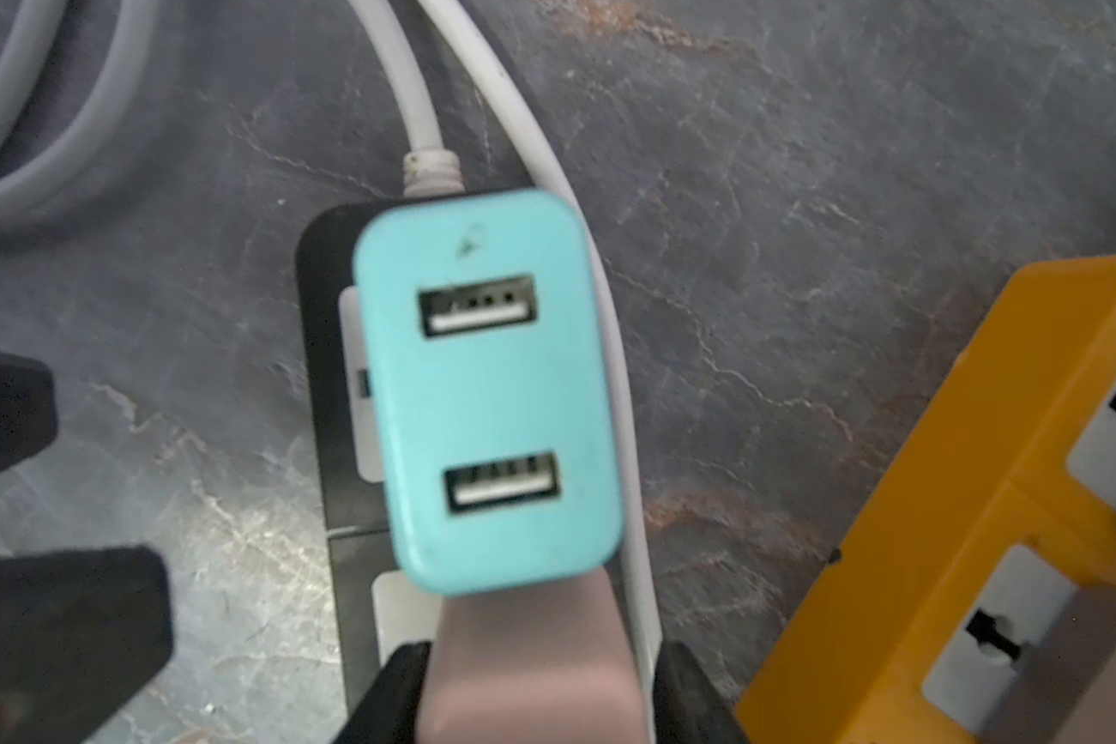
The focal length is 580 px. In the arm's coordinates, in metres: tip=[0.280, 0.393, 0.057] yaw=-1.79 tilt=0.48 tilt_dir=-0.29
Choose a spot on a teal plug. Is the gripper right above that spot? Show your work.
Teal plug: at (490, 395)
Where the gripper would land: (530, 678)
Gap right in the image ≈ -0.005 m
Gap up in the image ≈ 0.045 m
Image right, in the arm's axes = (cos(yaw), sin(yaw)) = (cos(-1.79), sin(-1.79)) = (-0.217, -0.976)
Image up, in the arm's axes = (-sin(yaw), cos(yaw)) = (0.976, -0.217)
Move = gap right · image right + gap up · image up = -0.005 · (-0.217, -0.976) + 0.045 · (0.976, -0.217) = (0.045, -0.005) m
Goal = tip + move = (0.280, 0.393) + (0.045, -0.005) = (0.325, 0.388) m
Distance to move = √(0.045² + (-0.005)²) = 0.045 m
Lined up (within 0.02 m)? 0.045 ≥ 0.02, so no
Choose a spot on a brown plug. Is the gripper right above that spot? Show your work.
Brown plug: at (531, 742)
Where the gripper would land: (530, 678)
Gap right in the image ≈ -0.001 m
Gap up in the image ≈ 0.010 m, ignoring height (the point only appears below the landing spot because of the viewpoint)
Image right, in the arm's axes = (cos(yaw), sin(yaw)) = (cos(-1.79), sin(-1.79)) = (-0.217, -0.976)
Image up, in the arm's axes = (-sin(yaw), cos(yaw)) = (0.976, -0.217)
Move = gap right · image right + gap up · image up = -0.001 · (-0.217, -0.976) + 0.010 · (0.976, -0.217) = (0.010, -0.001) m
Goal = tip + move = (0.280, 0.393) + (0.010, -0.001) = (0.290, 0.392) m
Distance to move = √(0.010² + (-0.001)²) = 0.010 m
Lined up (within 0.02 m)? 0.010 < 0.02, so yes
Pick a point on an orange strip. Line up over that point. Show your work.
Orange strip: at (936, 493)
Where the gripper would land: (530, 678)
Gap right in the image ≈ 0.089 m
Gap up in the image ≈ 0.021 m
Image right, in the arm's axes = (cos(yaw), sin(yaw)) = (cos(-1.79), sin(-1.79)) = (-0.217, -0.976)
Image up, in the arm's axes = (-sin(yaw), cos(yaw)) = (0.976, -0.217)
Move = gap right · image right + gap up · image up = 0.089 · (-0.217, -0.976) + 0.021 · (0.976, -0.217) = (0.001, -0.091) m
Goal = tip + move = (0.280, 0.393) + (0.001, -0.091) = (0.281, 0.302) m
Distance to move = √(0.001² + (-0.091)²) = 0.091 m
Lined up before the move (within 0.02 m)? 0.091 ≥ 0.02, so no
